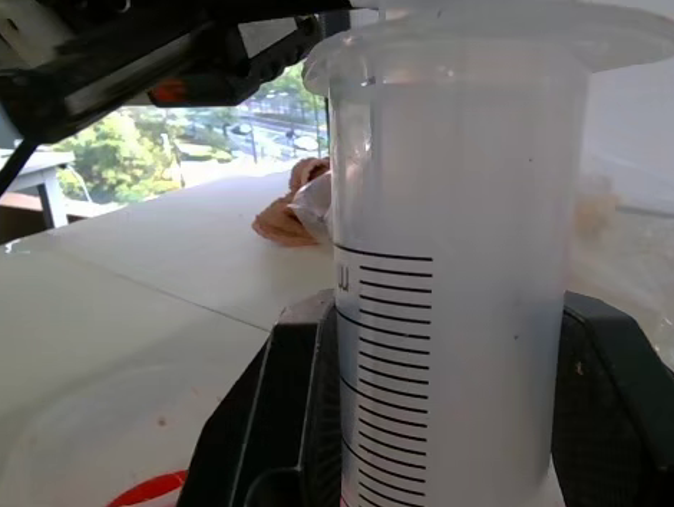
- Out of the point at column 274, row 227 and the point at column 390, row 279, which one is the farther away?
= point at column 274, row 227
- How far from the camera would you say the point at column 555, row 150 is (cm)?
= 7.5
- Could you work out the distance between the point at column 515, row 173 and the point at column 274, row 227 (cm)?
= 46.1
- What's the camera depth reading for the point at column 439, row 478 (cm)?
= 7.9
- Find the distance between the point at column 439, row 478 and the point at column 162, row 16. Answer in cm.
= 10.3
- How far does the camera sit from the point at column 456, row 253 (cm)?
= 7.4
